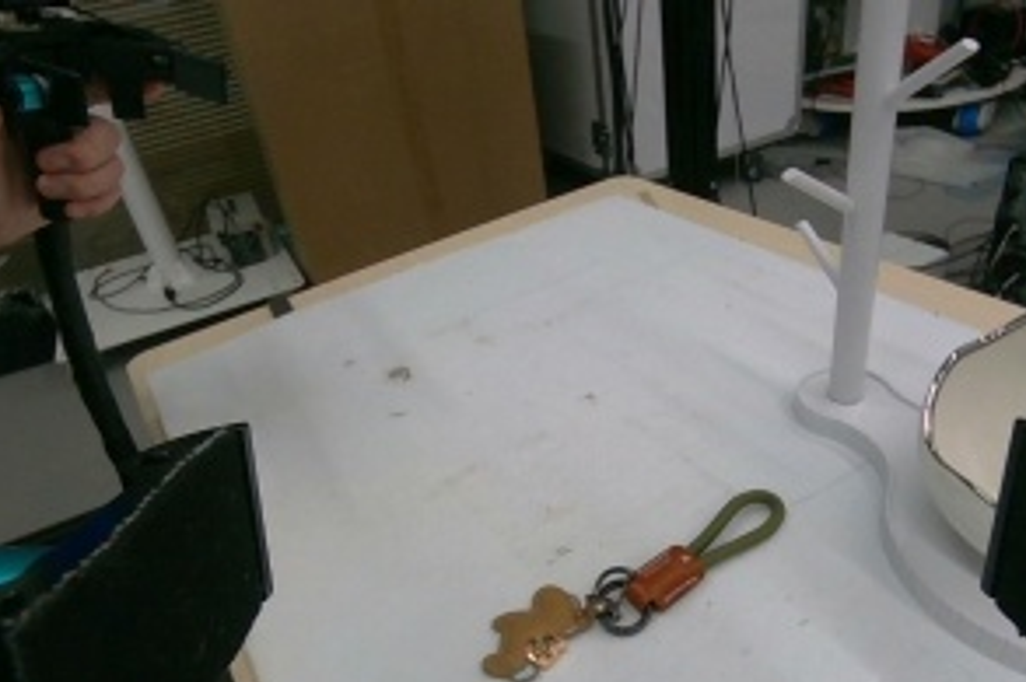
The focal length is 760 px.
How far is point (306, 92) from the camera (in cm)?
185.5
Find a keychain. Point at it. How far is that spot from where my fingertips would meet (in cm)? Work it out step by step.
Where the fingertips would meet: pixel (602, 463), depth ≈ 11.2 cm
Keychain: pixel (534, 631), depth ≈ 36.6 cm
Ahead = object depth - fingertip depth = 36.6 - 11.2 = 25.4 cm
Right of the fingertips ≈ -1.3 cm
Down from the fingertips ≈ 9.6 cm
Total distance = √(ahead² + right² + down²) = √(25.4² + (-1.3)² + 9.6²) = 27.2 cm
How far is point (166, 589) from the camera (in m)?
0.068
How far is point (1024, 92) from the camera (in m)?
2.817
